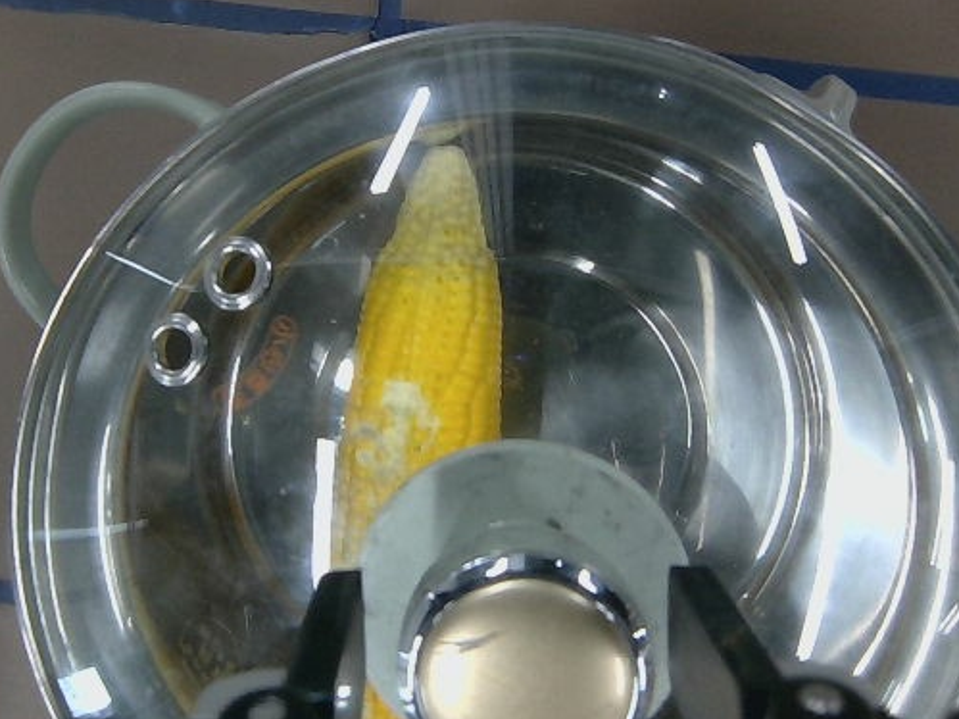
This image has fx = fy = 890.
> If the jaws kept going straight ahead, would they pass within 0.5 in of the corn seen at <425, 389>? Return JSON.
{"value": false}
